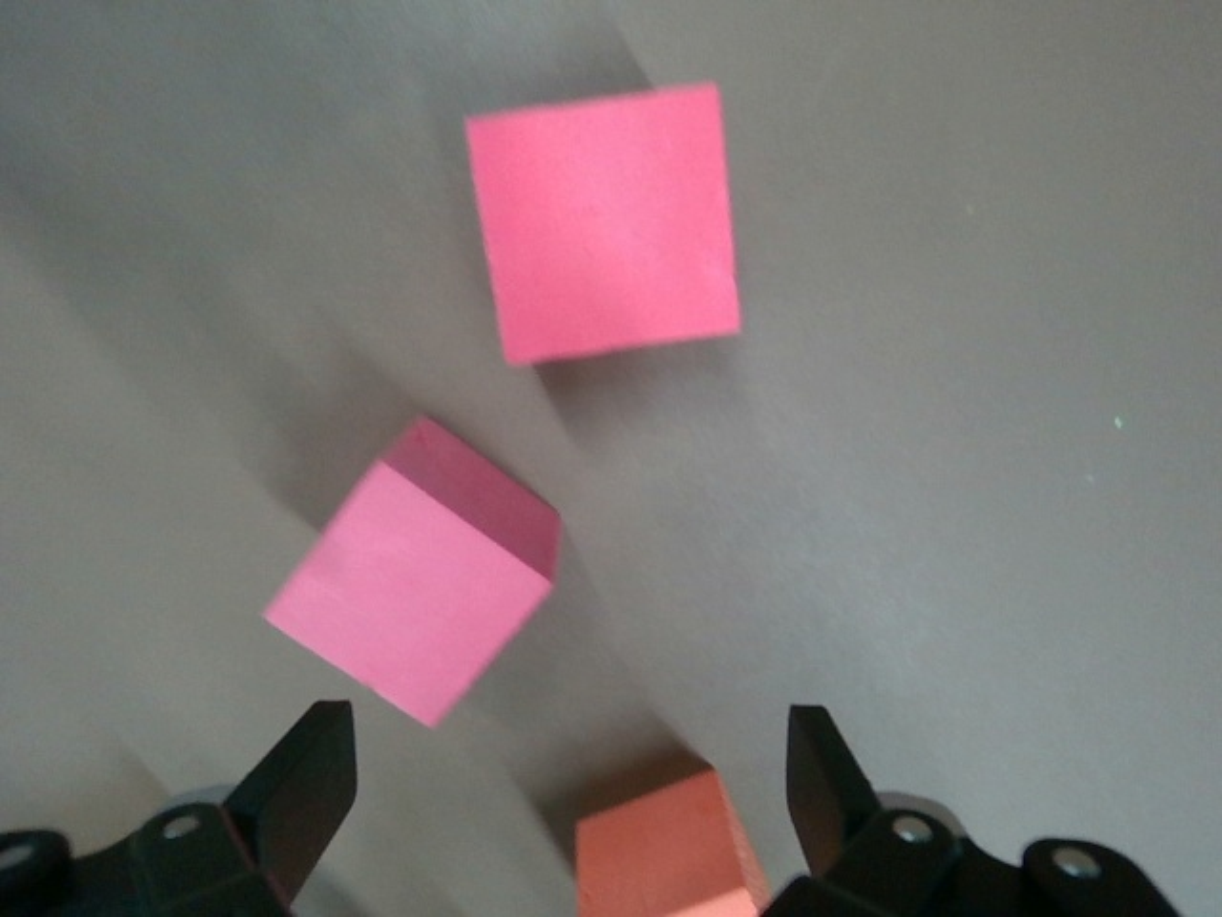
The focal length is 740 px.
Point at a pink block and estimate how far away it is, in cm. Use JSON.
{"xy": [430, 564], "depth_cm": 20.6}
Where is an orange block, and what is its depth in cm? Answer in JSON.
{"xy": [673, 854], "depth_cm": 26.7}
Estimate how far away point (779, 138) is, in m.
0.234
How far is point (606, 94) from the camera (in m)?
0.228
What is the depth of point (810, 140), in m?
0.235
